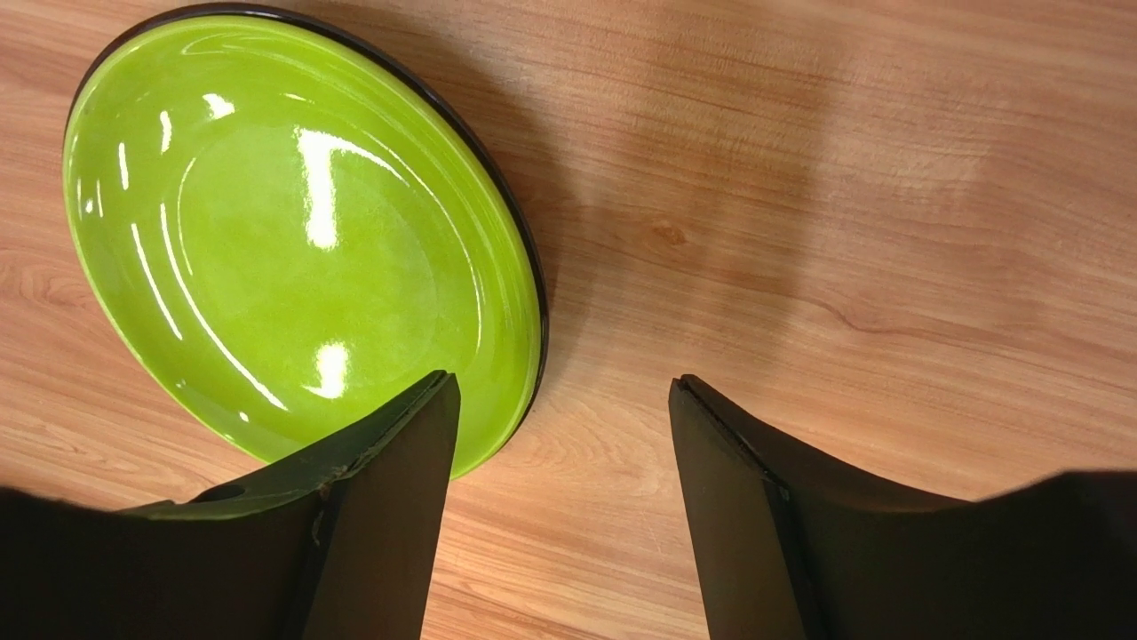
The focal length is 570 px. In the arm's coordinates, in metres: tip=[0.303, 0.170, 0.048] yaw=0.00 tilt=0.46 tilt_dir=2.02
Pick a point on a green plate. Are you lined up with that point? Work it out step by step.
Green plate: at (267, 254)
Spot straight below the gripper: (584, 322)
Gap right in the image ≈ -0.101 m
Gap up in the image ≈ 0.020 m
Image right, in the arm's axes = (cos(yaw), sin(yaw)) = (cos(0.00), sin(0.00)) = (1.000, 0.000)
Image up, in the arm's axes = (-sin(yaw), cos(yaw)) = (0.000, 1.000)
Move = gap right * image right + gap up * image up = -0.101 * (1.000, 0.000) + 0.020 * (0.000, 1.000) = (-0.101, 0.020) m
Target = tip + move = (0.303, 0.170) + (-0.101, 0.020) = (0.202, 0.190) m
Distance to move = sqrt((-0.101)^2 + 0.020^2) = 0.103 m
Lined up (within 0.02 m)? 0.103 >= 0.02, so no
